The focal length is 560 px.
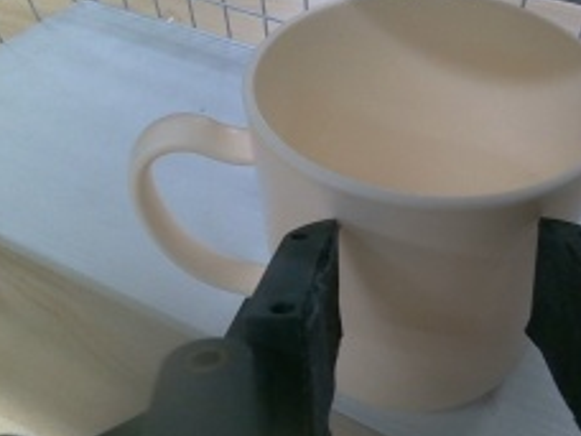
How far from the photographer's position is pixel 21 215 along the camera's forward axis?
0.767 feet

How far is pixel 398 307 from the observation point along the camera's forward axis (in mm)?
111

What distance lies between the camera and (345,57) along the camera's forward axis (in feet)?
0.565

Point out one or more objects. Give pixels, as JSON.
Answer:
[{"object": "cream mug", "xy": [429, 182]}]

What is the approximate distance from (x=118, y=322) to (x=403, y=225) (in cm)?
15.0

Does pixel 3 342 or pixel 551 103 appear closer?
pixel 551 103

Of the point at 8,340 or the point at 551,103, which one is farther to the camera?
the point at 8,340

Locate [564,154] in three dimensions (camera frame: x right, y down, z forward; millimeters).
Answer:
(79, -19, 150)

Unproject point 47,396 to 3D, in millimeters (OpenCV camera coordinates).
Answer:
(-79, 59, 197)

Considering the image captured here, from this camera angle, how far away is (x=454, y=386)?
146 millimetres

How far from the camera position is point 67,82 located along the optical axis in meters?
0.297

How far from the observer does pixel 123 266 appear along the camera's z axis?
210mm

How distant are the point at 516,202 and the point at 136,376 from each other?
0.152 metres

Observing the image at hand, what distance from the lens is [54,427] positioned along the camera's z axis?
189mm

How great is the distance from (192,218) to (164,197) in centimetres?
1.7

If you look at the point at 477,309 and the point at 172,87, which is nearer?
the point at 477,309

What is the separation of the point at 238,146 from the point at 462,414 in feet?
0.328

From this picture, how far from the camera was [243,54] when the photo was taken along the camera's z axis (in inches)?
11.92
